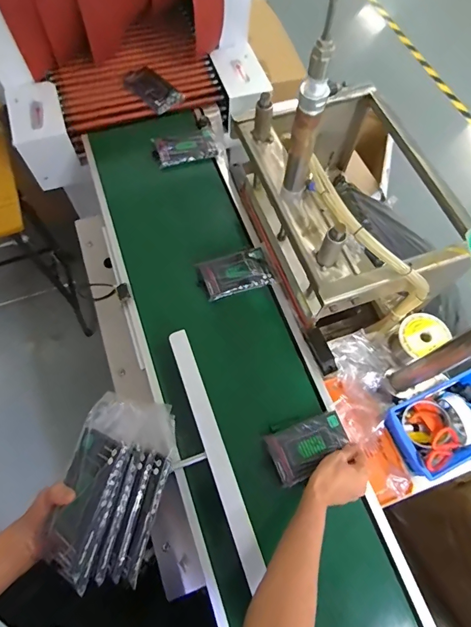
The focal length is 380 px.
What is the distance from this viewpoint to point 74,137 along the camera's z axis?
3.019 ft

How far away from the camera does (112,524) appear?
43.0cm

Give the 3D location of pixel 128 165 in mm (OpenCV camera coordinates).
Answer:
(-273, -379, 966)

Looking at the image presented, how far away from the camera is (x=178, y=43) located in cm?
93.8

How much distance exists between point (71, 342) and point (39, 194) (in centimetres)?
56.6

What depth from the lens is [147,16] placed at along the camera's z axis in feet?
2.891

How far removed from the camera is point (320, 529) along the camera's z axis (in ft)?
1.634

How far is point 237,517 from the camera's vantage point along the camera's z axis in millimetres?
551

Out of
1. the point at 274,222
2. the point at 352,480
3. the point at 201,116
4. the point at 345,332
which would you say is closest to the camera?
the point at 352,480

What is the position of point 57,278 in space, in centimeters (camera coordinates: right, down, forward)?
(-69.4, -13.6, 146.6)

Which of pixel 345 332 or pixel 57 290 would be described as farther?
pixel 57 290

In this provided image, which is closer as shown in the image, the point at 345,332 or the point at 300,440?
the point at 300,440

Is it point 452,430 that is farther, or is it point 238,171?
point 238,171

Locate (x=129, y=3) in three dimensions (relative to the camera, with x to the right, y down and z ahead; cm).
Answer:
(-23.8, -70.0, 85.0)

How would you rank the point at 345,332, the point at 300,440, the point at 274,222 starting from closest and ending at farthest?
the point at 300,440 → the point at 274,222 → the point at 345,332

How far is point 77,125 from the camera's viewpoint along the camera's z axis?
910mm

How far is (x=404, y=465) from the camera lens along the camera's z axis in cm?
69.6

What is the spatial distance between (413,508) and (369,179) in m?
1.148

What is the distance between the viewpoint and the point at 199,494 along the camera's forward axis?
0.601 metres

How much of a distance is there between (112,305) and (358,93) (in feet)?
2.060

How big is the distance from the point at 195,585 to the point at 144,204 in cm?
84.4

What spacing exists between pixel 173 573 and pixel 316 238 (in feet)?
1.923

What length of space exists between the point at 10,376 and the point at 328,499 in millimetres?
1378
